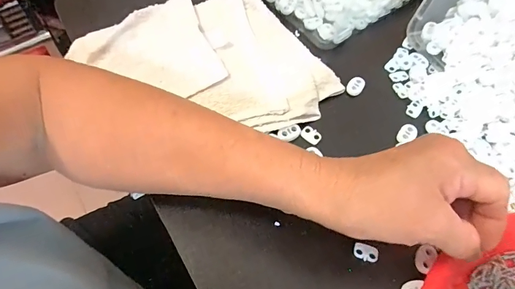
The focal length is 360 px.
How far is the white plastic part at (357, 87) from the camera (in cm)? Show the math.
Edge pixels: (355, 76), (355, 96)
Actual span: about 2.0 cm
Apparent span = 96 - 76 = 20 px
Depth = focal length * actual span / apparent span = 360 * 2.0 / 20 = 36.0 cm
